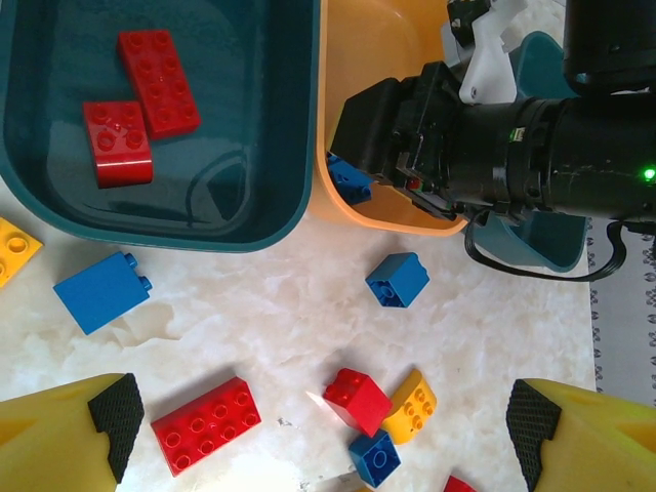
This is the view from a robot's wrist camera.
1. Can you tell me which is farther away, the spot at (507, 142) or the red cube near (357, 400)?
the red cube near (357, 400)
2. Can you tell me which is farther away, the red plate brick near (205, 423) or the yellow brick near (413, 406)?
the yellow brick
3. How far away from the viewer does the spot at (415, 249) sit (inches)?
around 15.6 inches
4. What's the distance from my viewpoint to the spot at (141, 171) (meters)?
around 0.252 meters
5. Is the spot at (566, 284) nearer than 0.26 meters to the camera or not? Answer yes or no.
no
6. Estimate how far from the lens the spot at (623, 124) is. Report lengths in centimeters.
around 16.5 centimeters
